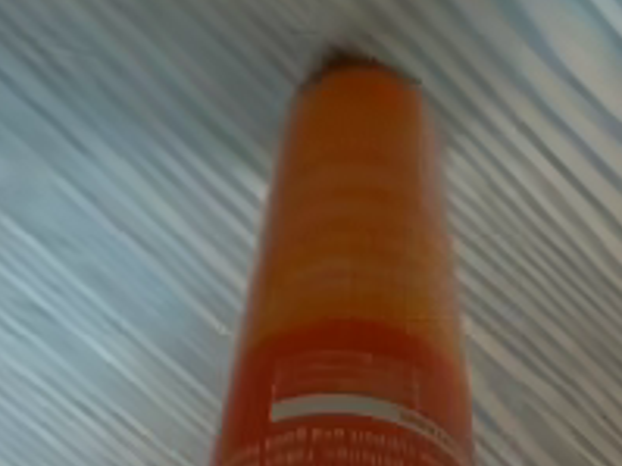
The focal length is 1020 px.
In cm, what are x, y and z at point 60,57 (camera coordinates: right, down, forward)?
(-4.2, -2.9, 16.9)

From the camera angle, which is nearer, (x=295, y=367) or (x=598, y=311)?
(x=295, y=367)

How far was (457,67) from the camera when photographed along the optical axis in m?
0.167

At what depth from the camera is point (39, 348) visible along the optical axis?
0.656 ft

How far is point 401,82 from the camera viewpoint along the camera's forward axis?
0.546 feet

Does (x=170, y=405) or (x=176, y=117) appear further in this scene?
(x=170, y=405)

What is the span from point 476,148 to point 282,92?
0.035 m

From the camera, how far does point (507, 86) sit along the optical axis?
0.168 meters

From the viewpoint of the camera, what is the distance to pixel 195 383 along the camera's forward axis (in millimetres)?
202

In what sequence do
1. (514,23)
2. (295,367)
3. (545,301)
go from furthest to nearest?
(545,301), (514,23), (295,367)

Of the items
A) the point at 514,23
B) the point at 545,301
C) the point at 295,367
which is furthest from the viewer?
the point at 545,301

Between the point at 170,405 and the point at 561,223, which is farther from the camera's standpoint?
the point at 170,405

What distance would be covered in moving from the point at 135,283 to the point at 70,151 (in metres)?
0.028

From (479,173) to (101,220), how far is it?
68 millimetres

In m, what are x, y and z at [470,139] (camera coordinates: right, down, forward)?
(0.027, -0.016, 0.173)

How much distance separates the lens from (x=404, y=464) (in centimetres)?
8.6

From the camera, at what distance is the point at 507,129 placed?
172 mm

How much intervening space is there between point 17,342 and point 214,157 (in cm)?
5.7

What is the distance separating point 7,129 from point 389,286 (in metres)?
0.094

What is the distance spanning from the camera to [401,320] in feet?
0.339

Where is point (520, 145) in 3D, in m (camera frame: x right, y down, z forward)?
(0.036, -0.015, 0.173)

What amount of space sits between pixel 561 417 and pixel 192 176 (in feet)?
0.288

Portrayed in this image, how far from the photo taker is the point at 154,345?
19.8cm
